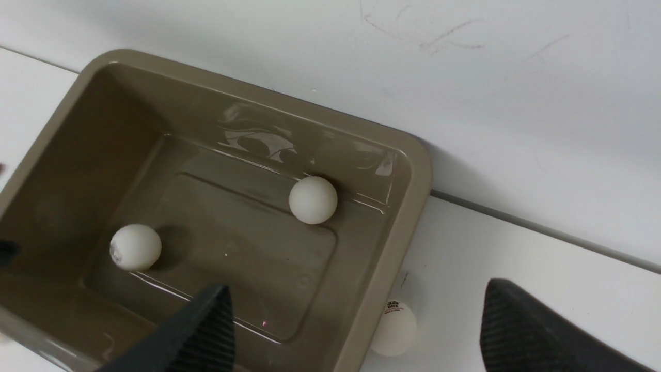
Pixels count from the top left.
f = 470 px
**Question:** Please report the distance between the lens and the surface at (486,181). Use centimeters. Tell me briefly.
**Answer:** The surface at (486,181) is at a depth of 34.1cm.

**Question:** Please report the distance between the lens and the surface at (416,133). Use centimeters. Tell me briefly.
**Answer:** The surface at (416,133) is at a depth of 31.6cm.

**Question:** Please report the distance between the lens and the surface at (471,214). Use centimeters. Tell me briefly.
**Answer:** The surface at (471,214) is at a depth of 38.5cm.

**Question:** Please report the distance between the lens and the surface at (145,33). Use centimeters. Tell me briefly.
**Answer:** The surface at (145,33) is at a depth of 35.7cm.

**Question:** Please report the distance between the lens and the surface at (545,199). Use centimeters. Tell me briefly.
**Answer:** The surface at (545,199) is at a depth of 32.9cm.

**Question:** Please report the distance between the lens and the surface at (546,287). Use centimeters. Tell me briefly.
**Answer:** The surface at (546,287) is at a depth of 35.5cm.

